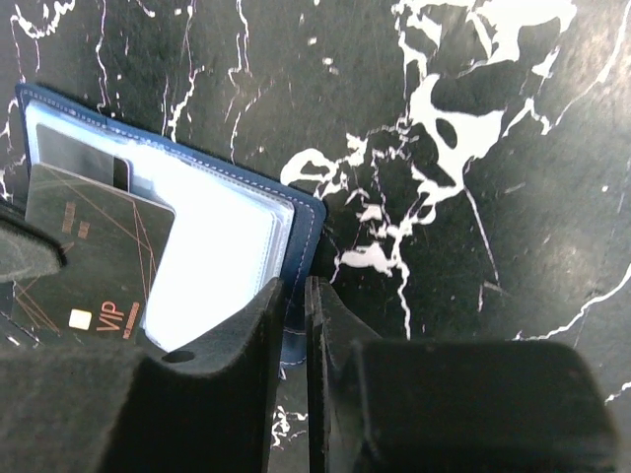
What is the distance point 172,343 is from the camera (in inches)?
7.18

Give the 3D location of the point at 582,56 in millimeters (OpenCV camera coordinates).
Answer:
(66, -46, 95)

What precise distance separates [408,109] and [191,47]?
0.081 meters

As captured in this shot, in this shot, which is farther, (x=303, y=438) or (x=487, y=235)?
(x=303, y=438)

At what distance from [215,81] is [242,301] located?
0.084 m

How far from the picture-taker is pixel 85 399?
0.098ft

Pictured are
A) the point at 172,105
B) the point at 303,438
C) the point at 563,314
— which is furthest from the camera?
the point at 303,438

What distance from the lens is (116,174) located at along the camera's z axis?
0.538 feet

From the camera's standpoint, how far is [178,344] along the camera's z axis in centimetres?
17.9

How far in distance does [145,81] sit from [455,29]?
11.5 centimetres

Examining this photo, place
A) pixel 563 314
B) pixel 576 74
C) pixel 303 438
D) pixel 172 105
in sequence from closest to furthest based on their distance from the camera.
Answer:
pixel 576 74, pixel 563 314, pixel 172 105, pixel 303 438

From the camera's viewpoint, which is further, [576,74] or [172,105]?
[172,105]

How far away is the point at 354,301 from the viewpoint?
14.8 cm

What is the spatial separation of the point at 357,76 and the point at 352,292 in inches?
2.97

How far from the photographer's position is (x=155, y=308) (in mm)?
183

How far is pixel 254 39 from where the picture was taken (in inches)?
5.02

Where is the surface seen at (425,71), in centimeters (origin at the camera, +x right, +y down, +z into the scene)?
(3.1, -4.8, 11.1)

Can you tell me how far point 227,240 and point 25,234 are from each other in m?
0.081

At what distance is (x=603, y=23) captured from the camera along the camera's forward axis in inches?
3.61

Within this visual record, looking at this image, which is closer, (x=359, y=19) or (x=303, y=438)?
(x=359, y=19)

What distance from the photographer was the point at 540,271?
0.117 metres

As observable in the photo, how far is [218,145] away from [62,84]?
0.084 meters

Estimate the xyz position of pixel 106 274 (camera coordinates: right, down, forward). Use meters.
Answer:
(-0.094, 0.015, 0.172)
